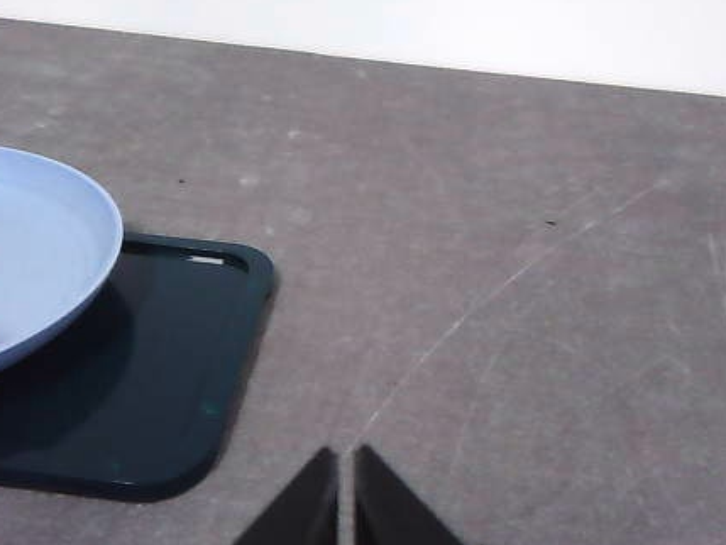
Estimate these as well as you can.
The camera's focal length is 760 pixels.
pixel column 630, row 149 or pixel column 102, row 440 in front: Pixel column 102, row 440
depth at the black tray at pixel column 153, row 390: 12 inches
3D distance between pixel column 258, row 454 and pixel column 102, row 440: 2 inches
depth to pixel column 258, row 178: 19 inches
